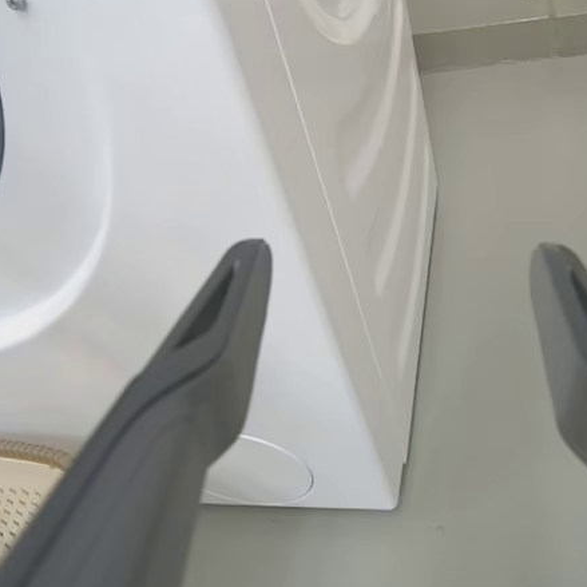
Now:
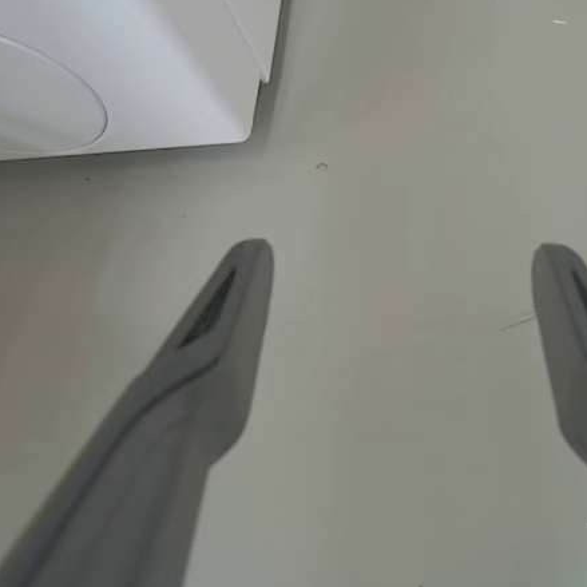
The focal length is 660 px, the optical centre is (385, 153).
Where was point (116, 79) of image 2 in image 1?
[326, 464]
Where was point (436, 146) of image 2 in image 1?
[532, 529]
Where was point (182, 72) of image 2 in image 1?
[370, 465]
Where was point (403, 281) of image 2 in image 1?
out of view
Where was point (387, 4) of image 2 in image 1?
[493, 401]
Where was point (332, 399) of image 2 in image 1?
out of view
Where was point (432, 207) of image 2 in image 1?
[530, 581]
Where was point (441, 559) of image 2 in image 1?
out of view
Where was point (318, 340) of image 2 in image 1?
out of view
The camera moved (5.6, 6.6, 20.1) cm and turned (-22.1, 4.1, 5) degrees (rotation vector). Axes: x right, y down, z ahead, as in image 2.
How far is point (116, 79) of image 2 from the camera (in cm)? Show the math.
Same point in image 1: (326, 464)
Lens distortion: small
Corrected for the turn = (326, 464) rotated by (22.1, -4.1, -5) degrees = (300, 196)
Disparity in x = 300 - 116 = 184 px
Pixels from centre = 300 - 385 = -85 px
Depth = (focal length * move right - pixels from centre * move ahead) / disparity = (660 * 5.6 - (-85) * 20.1) / 184 = (3696 - (-1708.5)) / 184 = 5404.5 / 184 = 29.4 cm
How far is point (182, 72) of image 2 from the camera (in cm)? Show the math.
Same point in image 1: (370, 465)
Lens distortion: small
Corrected for the turn = (370, 465) rotated by (22.1, -4.1, -5) degrees = (340, 193)
Disparity in x = 340 - 182 = 158 px
Pixels from centre = 340 - 385 = -45 px
Depth = (focal length * move right - pixels from centre * move ahead) / disparity = (660 * 5.6 - (-45) * 20.1) / 158 = (3696 - (-904.5)) / 158 = 4600.5 / 158 = 29.1 cm
